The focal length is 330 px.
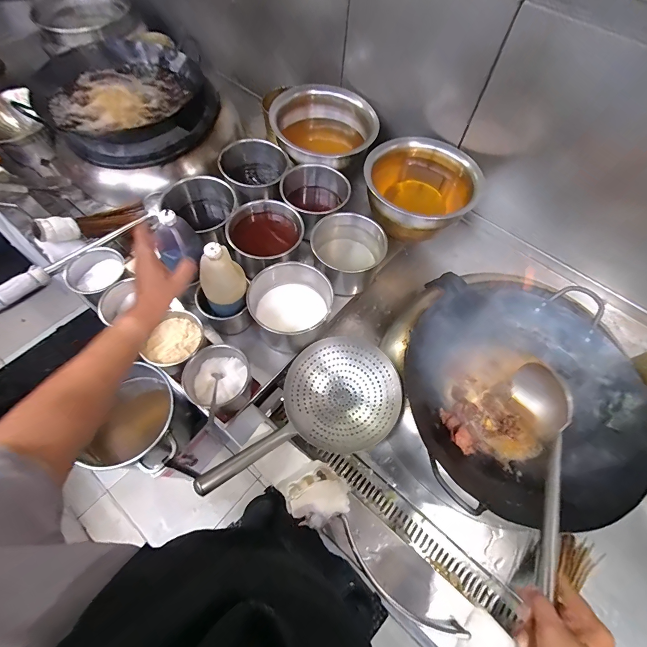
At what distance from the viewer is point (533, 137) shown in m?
0.811

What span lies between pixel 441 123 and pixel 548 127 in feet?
0.857

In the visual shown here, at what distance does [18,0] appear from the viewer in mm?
1008

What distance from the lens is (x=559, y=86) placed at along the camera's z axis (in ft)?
2.439

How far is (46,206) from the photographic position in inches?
34.67

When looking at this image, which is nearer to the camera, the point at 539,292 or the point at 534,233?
the point at 539,292

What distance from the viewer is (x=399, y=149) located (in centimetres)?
82.0

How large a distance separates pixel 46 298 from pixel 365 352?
1.470 m

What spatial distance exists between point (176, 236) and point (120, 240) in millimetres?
294

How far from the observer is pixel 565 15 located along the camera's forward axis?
2.187 ft

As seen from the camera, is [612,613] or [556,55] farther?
[556,55]

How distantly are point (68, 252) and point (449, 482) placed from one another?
988mm

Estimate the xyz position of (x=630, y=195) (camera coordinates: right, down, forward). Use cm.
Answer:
(77.3, -32.2, 84.1)

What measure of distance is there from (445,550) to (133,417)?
83.0cm

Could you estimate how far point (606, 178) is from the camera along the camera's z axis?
82.6 centimetres

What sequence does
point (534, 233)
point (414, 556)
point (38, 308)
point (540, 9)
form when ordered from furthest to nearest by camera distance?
point (38, 308) > point (534, 233) > point (540, 9) > point (414, 556)

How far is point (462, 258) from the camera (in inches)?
35.89

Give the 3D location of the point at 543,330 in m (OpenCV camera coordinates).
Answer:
(0.462, 0.014, 0.703)

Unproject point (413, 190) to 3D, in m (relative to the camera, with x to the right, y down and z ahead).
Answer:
(0.240, -0.355, 0.889)

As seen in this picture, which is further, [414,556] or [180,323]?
[180,323]

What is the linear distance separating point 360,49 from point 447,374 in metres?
0.828

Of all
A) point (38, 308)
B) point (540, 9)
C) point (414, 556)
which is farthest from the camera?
point (38, 308)

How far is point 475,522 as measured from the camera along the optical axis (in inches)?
25.98
